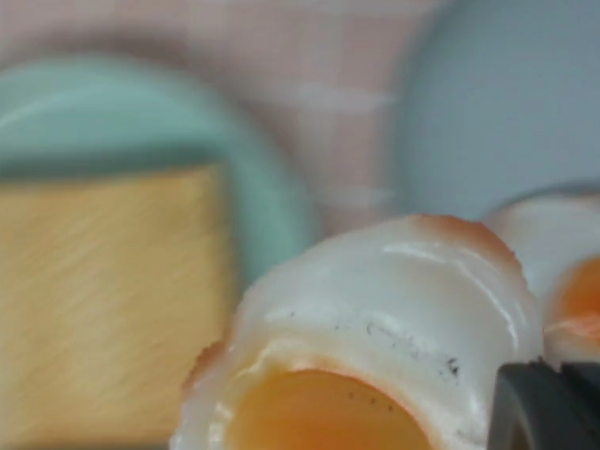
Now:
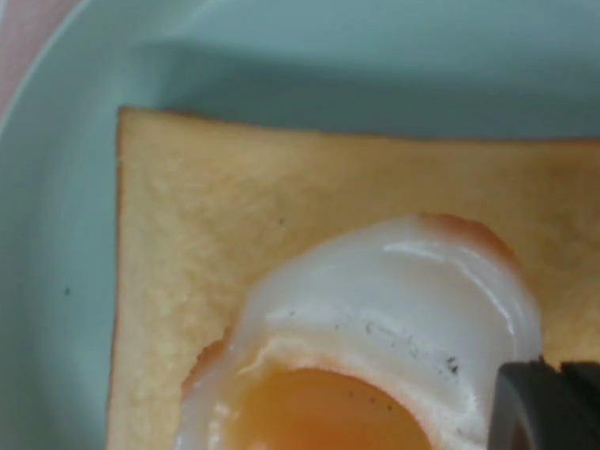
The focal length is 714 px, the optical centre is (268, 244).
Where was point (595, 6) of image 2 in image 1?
[187, 102]
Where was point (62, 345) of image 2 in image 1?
out of view
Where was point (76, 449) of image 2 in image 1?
out of view
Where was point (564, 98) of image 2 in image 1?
[185, 149]
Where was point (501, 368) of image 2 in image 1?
on the gripper
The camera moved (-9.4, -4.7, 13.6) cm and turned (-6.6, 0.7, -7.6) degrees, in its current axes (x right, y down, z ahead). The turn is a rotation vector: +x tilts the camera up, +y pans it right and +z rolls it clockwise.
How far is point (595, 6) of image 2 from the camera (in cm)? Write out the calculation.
Same point in image 1: (187, 102)
Lens distortion: small
Without the rotation = (187, 102) rotated by (6.6, -0.7, 7.6) degrees = (201, 4)
Parallax in x = 201 − 595 = -394 px
Pixels from centre = 201 − 268 = -67 px
Depth = (focal length × move right − pixels from centre × move ahead) ÷ parallax = (714 × (-9.4) − (-67) × 13.6) ÷ (-394) = (-6711.6 − (-911.2)) ÷ (-394) = -5800.4 ÷ (-394) = 14.7 cm
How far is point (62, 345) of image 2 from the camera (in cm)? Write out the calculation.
Same point in image 1: out of view, so can't triangulate
Depth ≈ 17.9 cm
